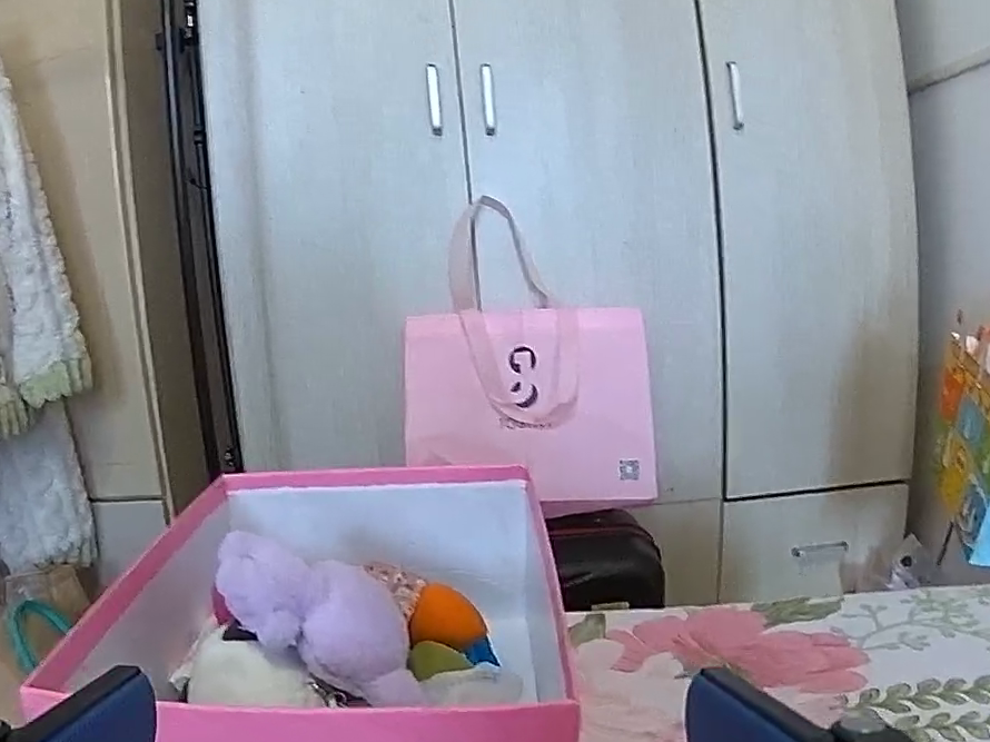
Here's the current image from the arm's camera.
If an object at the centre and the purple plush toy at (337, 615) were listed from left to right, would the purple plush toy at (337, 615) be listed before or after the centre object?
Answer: before
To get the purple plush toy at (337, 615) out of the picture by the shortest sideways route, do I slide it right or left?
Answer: left
